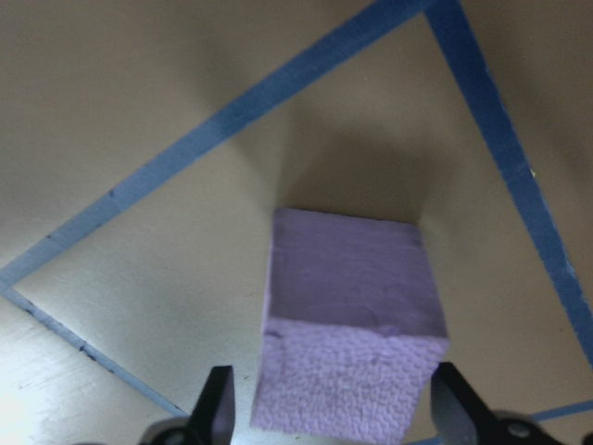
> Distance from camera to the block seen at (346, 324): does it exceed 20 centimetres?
No
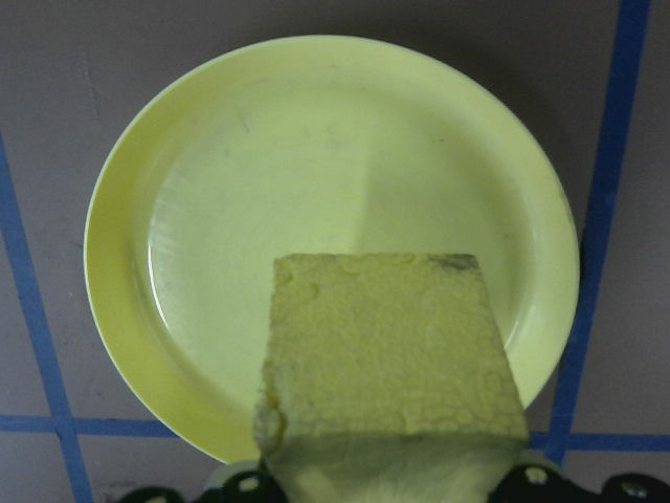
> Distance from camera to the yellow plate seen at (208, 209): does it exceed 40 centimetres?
No
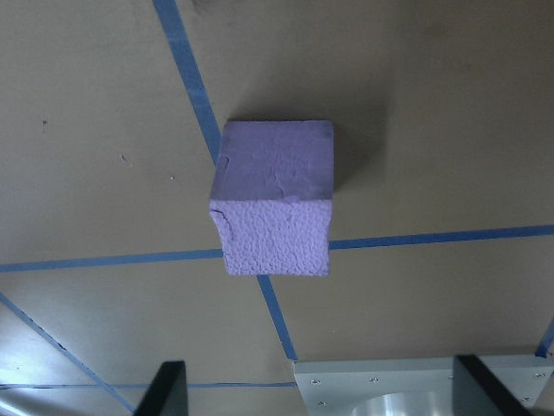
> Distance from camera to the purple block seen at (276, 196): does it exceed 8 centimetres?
Yes
